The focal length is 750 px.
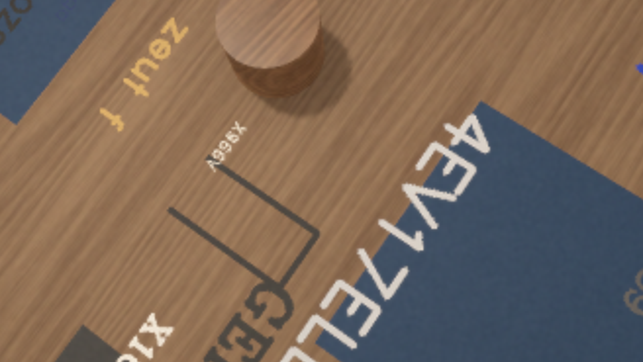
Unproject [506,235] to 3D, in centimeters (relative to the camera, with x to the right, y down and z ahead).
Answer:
(5.6, 1.7, 23.0)

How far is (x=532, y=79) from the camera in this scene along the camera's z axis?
0.789ft

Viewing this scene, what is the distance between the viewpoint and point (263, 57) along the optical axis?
21.8 cm

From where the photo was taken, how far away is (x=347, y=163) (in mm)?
238

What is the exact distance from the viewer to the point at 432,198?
0.234m

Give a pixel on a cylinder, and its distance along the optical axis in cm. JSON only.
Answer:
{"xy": [271, 34], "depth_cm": 21.9}

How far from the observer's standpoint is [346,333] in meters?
0.227

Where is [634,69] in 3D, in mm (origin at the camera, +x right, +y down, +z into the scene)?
(98, -35, 239)

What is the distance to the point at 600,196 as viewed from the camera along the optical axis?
0.231 m

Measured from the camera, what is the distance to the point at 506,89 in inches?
9.46

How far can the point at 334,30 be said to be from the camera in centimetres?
24.8
